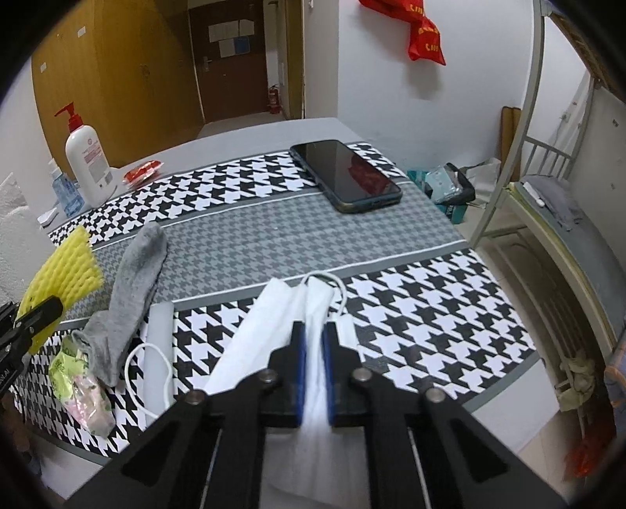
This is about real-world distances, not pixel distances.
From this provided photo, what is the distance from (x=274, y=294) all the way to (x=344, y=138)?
0.323m

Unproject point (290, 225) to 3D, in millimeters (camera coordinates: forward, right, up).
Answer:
(217, -21, 38)

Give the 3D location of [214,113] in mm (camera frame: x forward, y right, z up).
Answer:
(2898, -1512, 2345)

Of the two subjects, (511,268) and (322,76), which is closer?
(511,268)

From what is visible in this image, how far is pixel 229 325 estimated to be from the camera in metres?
0.154

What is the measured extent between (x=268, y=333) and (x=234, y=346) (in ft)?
0.070

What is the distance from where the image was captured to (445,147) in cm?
132.7

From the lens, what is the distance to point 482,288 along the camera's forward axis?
0.167 meters

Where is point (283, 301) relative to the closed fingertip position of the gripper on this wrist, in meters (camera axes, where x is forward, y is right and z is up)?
(0.017, -0.019, 0.015)

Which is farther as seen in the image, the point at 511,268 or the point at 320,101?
the point at 320,101

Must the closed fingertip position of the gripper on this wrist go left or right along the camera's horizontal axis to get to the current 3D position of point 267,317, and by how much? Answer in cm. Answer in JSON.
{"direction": "left", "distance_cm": 2.8}

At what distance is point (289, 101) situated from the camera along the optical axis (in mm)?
2220

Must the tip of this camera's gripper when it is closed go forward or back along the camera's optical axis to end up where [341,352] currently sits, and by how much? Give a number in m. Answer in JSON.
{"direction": "back", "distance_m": 0.034}

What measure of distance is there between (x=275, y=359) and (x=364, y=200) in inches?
7.04

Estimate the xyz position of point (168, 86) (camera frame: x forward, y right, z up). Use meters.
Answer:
(1.524, -1.426, 1.769)

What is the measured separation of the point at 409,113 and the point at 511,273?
43.39 inches

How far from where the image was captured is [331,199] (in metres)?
0.233

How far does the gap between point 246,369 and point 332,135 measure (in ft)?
1.262

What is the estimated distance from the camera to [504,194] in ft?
2.747

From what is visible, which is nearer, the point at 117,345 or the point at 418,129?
the point at 117,345

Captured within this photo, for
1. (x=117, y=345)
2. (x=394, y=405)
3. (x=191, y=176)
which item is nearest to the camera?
(x=394, y=405)

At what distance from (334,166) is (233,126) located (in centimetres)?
321.9

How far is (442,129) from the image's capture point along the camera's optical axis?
122.0 centimetres

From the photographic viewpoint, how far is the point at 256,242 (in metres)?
0.204

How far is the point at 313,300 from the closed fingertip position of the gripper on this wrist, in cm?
2.2

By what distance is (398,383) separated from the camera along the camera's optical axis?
127 mm

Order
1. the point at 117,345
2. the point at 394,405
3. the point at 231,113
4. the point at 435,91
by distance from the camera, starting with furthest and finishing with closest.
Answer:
the point at 231,113, the point at 435,91, the point at 117,345, the point at 394,405
